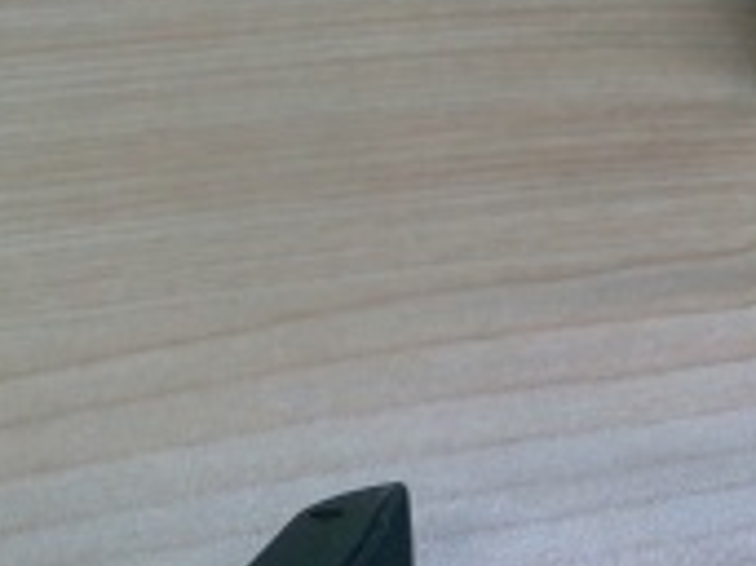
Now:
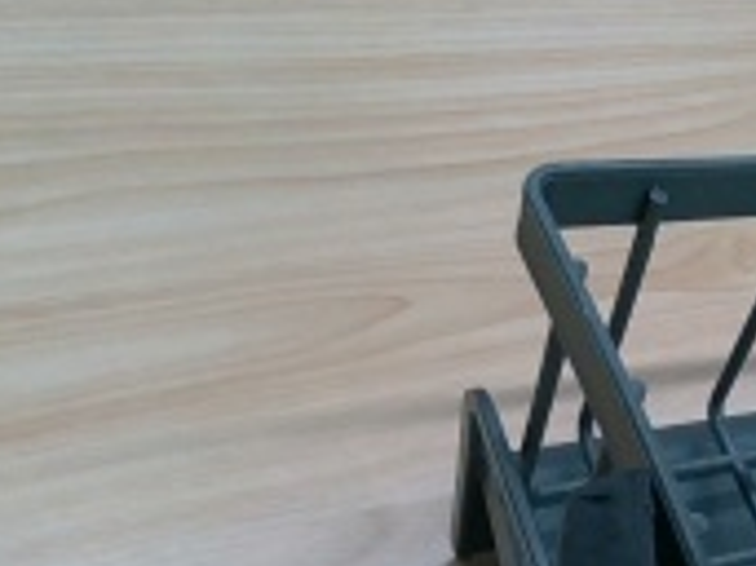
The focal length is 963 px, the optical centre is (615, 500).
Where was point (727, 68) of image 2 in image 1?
out of view
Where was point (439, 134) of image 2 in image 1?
out of view
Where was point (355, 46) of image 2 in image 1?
out of view
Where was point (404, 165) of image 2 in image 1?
out of view
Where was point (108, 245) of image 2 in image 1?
out of view
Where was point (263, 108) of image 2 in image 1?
out of view
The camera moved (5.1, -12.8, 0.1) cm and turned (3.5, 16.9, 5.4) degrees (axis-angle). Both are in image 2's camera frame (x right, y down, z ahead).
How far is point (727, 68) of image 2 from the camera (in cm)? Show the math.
In image 1: out of view, so can't triangulate
Estimated depth ~ 34.0 cm
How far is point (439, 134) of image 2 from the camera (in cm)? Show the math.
In image 1: out of view, so can't triangulate
Estimated depth ~ 28.6 cm
